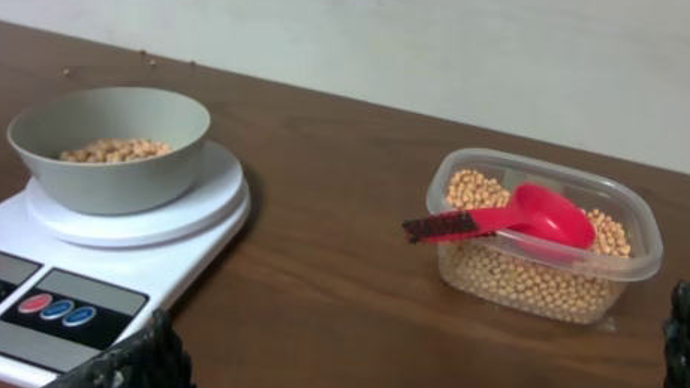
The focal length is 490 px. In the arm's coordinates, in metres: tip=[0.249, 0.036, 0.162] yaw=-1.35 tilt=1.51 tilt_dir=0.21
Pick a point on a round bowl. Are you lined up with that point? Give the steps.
Round bowl: at (105, 113)
Where the gripper would land if lowered vertically: below the picture
Error right in the picture ≈ -0.221 m
Error up in the picture ≈ 0.278 m
Picture right, in the arm's axes = (cos(yaw), sin(yaw)) = (cos(-1.35), sin(-1.35)) = (0.219, -0.976)
Picture up, in the arm's axes = (-sin(yaw), cos(yaw)) = (0.976, 0.219)
Move = error right · picture right + error up · picture up = -0.221 · (0.219, -0.976) + 0.278 · (0.976, 0.219) = (0.223, 0.277) m
Target = tip + move = (0.249, 0.036) + (0.223, 0.277) = (0.472, 0.313) m
Distance to move = √(0.223² + 0.277²) = 0.356 m
Lined up (within 0.02 m)? 0.356 ≥ 0.02, so no
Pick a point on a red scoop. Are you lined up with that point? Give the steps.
Red scoop: at (541, 214)
Where the gripper would land if lowered vertically: below the picture
Error right in the picture ≈ 0.101 m
Error up in the picture ≈ 0.208 m
Picture right, in the arm's axes = (cos(yaw), sin(yaw)) = (cos(-1.35), sin(-1.35)) = (0.219, -0.976)
Picture up, in the arm's axes = (-sin(yaw), cos(yaw)) = (0.976, 0.219)
Move = error right · picture right + error up · picture up = 0.101 · (0.219, -0.976) + 0.208 · (0.976, 0.219) = (0.225, -0.053) m
Target = tip + move = (0.249, 0.036) + (0.225, -0.053) = (0.474, -0.017) m
Distance to move = √(0.225² + (-0.053)²) = 0.231 m
Lined up (within 0.02 m)? 0.231 ≥ 0.02, so no
